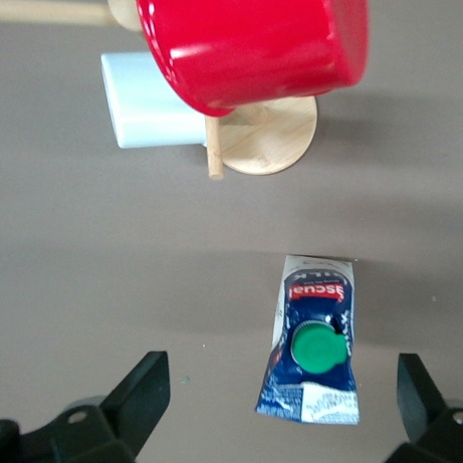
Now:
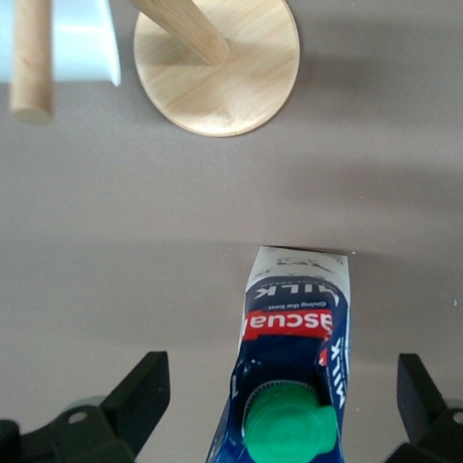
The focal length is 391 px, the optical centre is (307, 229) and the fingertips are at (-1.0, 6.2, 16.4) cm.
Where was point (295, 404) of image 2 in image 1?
[322, 332]
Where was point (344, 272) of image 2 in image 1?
[350, 273]
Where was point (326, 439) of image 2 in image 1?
[341, 354]
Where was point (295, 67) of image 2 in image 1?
[314, 126]
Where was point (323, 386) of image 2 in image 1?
[339, 326]
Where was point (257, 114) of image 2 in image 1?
[286, 159]
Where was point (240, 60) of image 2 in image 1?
[275, 121]
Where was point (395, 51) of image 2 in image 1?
[385, 115]
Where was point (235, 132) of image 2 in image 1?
[270, 171]
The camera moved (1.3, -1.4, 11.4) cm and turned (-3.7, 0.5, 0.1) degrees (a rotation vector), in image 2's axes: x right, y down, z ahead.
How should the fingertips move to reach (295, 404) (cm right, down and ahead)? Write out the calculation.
Same point in image 1: (322, 332)
Lens distortion: small
With the camera's turn undone = (322, 332) rotated by (3.7, -0.5, -0.1) degrees = (319, 305)
Disparity in y = 305 − 404 = -99 px
Pixels from centre = 305 − 229 = 76 px
Depth = (focal length × move down − pixels from centre × move ahead) ÷ disparity = (391 × (-1.4) − 76 × 11.4) ÷ (-99) = (-547.4 − 866.4) ÷ (-99) = -1413.8 ÷ (-99) = 14.3 cm
Right of the camera = (x − centre x) × depth ÷ focal length = (295 − 307) × 14.3 ÷ 391 = -0.4 cm
Down from the camera = (y − centre y) × depth ÷ focal length = (404 − 229) × 14.3 ÷ 391 = 6.4 cm
Offset = (right, down, depth) − fingertips = (-0.4, 6.4, 14.3) − (-1.0, 6.2, 16.4) = (0.6, 0.2, -2.1) cm
Between the fingers? yes
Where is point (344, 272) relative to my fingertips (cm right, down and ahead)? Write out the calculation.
Same point in image 1: (350, 273)
Lens distortion: small
With the camera's turn undone = (350, 273) rotated by (3.7, -0.5, -0.1) degrees = (346, 247)
Disparity in y = 247 − 272 = -25 px
Pixels from centre = 247 − 229 = 18 px
Depth = (focal length × move down − pixels from centre × move ahead) ÷ disparity = (391 × (-1.4) − 18 × 11.4) ÷ (-25) = (-547.4 − 205.2) ÷ (-25) = -752.6 ÷ (-25) = 30.1 cm
Right of the camera = (x − centre x) × depth ÷ focal length = (344 − 307) × 30.1 ÷ 391 = 2.8 cm
Down from the camera = (y − centre y) × depth ÷ focal length = (272 − 229) × 30.1 ÷ 391 = 3.3 cm
Offset = (right, down, depth) − fingertips = (2.8, 3.3, 30.1) − (-1.0, 6.2, 16.4) = (3.8, -2.9, 13.7) cm
Between the fingers? no
